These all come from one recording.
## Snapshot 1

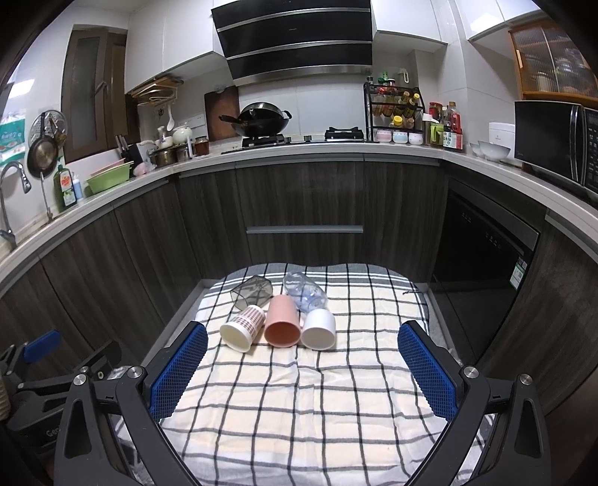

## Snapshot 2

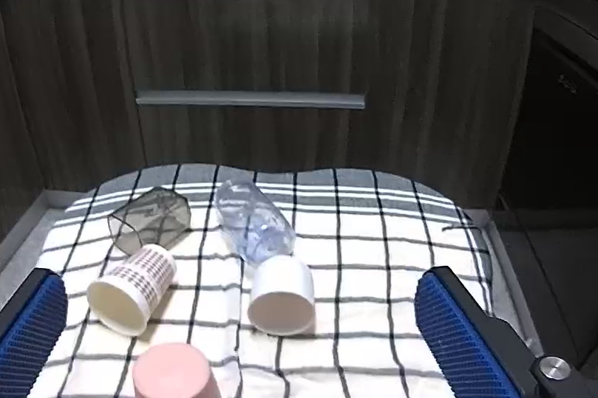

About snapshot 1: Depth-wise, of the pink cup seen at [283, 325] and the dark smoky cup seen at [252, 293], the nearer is the pink cup.
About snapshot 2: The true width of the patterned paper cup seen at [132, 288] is 63 mm.
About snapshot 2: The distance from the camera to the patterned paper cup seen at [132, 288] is 431 mm.
